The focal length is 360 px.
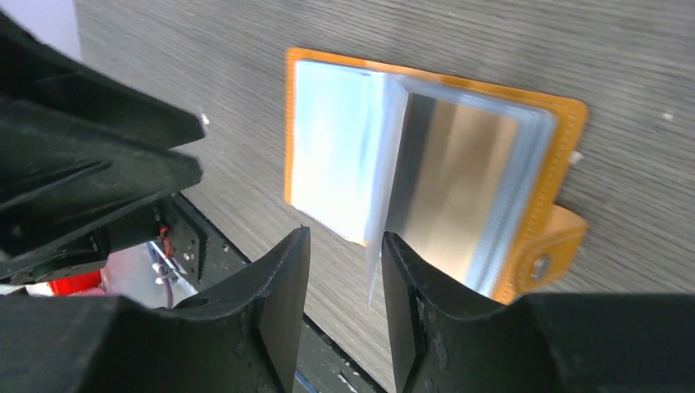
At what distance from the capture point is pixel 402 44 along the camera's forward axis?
0.556 ft

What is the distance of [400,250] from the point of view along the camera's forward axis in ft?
0.37

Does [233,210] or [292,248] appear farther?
[233,210]

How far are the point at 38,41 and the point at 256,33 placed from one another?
11.6cm

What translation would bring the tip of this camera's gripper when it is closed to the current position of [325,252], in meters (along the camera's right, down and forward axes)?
(-0.013, 0.021, 0.095)

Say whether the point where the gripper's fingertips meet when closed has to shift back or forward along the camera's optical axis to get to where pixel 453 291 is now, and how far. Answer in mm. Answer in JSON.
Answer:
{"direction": "back", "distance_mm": 68}

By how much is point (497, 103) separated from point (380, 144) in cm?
6.0

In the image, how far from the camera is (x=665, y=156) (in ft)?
0.38

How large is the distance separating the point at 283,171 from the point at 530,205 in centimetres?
16.4

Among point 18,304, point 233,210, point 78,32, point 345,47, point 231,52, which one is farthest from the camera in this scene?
point 78,32

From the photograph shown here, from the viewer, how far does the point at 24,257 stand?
0.14m

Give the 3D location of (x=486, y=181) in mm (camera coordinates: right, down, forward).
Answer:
(59, -7, 152)

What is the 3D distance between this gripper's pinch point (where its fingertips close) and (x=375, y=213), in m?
0.05

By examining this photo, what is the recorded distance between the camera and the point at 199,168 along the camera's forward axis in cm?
16.4

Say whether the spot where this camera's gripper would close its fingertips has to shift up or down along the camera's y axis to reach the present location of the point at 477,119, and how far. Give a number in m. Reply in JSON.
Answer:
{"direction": "up", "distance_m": 0.049}

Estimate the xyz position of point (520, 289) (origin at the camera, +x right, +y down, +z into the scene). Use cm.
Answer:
(7.5, 4.0, 15.5)

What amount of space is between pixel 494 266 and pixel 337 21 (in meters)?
0.15

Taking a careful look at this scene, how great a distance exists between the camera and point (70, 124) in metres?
0.14

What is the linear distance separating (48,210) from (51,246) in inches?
0.60

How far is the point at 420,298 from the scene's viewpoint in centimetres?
7.6

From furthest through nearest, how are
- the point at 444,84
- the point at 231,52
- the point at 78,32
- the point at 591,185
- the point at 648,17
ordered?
the point at 78,32 → the point at 231,52 → the point at 444,84 → the point at 591,185 → the point at 648,17

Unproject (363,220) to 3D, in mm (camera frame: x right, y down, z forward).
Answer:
(8, 13, 202)

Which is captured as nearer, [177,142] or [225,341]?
[225,341]

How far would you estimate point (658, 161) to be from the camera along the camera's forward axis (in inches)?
4.67

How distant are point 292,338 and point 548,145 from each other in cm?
11.7

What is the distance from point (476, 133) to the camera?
0.485 ft
